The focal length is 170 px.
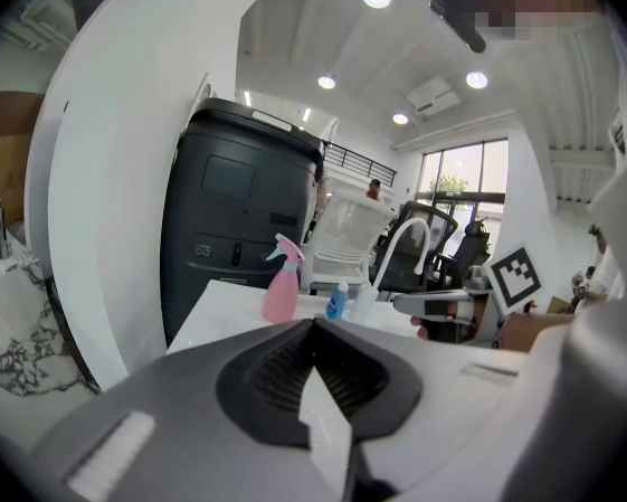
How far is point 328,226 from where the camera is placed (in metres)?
0.822

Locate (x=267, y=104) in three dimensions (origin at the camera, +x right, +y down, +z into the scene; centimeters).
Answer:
(-148.2, -479.8, 427.9)

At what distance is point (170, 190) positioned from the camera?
1.381 ft

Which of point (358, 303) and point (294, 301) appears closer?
point (294, 301)

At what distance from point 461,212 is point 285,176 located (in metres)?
6.063

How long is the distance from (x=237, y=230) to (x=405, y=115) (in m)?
6.715

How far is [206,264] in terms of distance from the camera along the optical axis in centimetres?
51.2

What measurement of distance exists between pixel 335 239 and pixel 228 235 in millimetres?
547

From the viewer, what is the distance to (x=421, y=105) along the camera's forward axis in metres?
3.558

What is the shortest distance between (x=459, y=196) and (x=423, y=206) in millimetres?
5390

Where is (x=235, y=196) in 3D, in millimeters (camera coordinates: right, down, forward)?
(-254, -176, 497)

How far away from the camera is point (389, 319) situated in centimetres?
52.6

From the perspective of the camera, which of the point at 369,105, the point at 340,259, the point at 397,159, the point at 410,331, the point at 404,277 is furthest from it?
the point at 397,159

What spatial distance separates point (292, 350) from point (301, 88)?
21.201ft

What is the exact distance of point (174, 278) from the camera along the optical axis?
0.477m

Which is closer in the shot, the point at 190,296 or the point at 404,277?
the point at 190,296

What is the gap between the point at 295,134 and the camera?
0.474m

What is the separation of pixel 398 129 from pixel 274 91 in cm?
475.3

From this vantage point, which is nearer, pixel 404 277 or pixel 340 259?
pixel 340 259

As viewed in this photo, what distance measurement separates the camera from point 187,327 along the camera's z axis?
26.2cm

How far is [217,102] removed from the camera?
0.335 m

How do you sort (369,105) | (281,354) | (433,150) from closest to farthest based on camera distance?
(281,354) < (369,105) < (433,150)

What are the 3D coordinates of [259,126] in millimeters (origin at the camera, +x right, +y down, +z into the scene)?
(-169, -392, 439)
